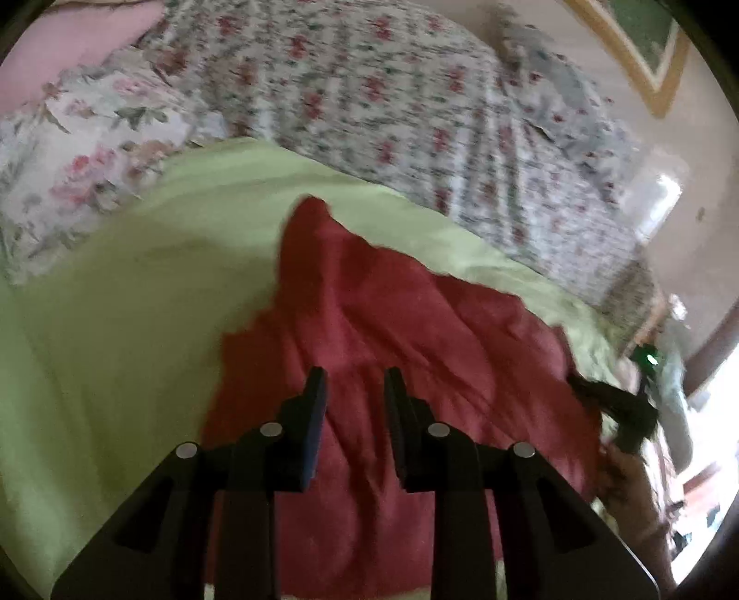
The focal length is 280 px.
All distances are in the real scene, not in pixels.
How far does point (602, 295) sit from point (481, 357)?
861 mm

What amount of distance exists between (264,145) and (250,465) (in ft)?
1.55

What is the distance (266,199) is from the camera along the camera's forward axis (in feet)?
1.18

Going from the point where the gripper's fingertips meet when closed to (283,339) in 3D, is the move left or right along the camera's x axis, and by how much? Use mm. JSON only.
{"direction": "left", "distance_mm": 39}

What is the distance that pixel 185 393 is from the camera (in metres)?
0.19

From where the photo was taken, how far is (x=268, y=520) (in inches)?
1.81

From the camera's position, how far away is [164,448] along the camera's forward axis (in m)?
0.15

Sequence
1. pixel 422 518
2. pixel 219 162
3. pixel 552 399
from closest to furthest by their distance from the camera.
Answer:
pixel 422 518
pixel 552 399
pixel 219 162

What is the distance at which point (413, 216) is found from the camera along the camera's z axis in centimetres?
47.9

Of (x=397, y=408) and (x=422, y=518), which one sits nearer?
(x=397, y=408)

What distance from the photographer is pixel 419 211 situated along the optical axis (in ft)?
1.61

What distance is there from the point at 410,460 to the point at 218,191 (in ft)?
1.25

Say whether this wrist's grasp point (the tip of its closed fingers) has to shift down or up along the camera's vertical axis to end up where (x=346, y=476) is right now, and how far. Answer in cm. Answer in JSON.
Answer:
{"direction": "down", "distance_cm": 5.6}

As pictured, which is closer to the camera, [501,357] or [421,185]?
[501,357]

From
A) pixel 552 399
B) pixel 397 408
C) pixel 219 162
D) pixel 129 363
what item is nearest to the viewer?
pixel 397 408

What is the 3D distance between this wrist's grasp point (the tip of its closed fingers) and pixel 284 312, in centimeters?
6.3

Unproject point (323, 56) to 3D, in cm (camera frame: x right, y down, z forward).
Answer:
(-5.1, -38.4, 32.2)

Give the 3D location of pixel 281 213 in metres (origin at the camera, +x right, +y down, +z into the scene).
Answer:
(-0.100, -0.118, 0.360)

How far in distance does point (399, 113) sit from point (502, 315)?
13.95 inches

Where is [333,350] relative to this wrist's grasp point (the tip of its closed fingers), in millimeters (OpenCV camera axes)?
(-13, -7, 32)

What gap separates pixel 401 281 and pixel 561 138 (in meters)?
0.58

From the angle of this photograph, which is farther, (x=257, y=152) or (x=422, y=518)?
(x=257, y=152)

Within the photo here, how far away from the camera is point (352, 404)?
15.2 cm

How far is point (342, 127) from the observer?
41.5cm

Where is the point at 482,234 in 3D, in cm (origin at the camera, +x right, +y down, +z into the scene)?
(27.4, -14.5, 56.3)

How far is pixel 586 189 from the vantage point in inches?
20.46

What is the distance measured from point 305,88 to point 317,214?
31.8cm
